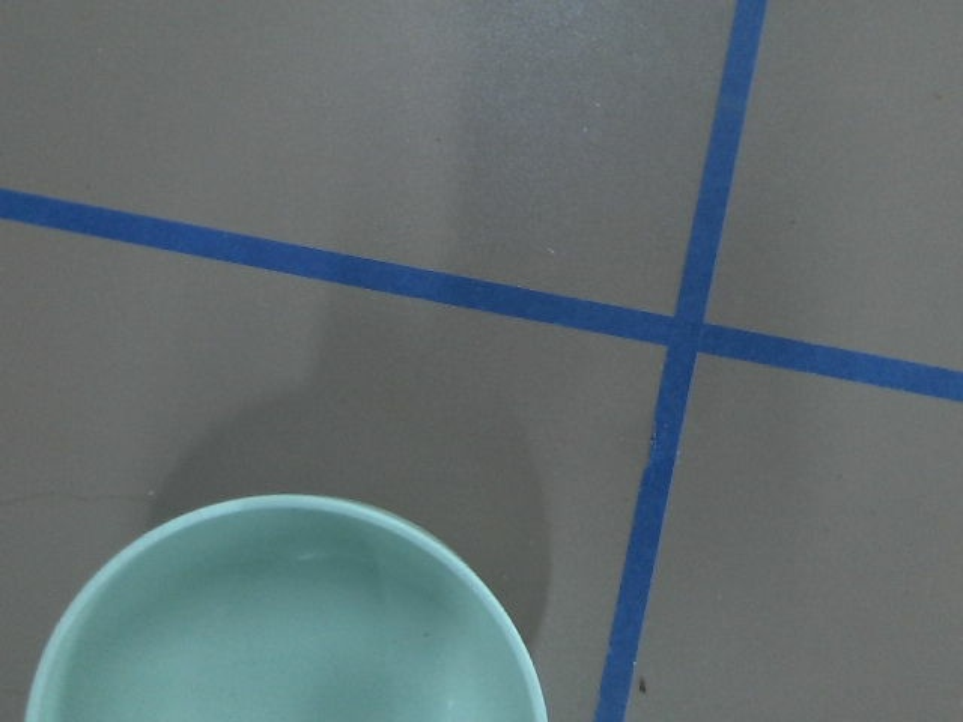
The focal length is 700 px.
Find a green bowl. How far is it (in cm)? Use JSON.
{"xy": [259, 608], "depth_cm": 22.4}
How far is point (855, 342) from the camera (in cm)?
23.4
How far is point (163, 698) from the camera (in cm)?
21.0
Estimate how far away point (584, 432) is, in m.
0.234
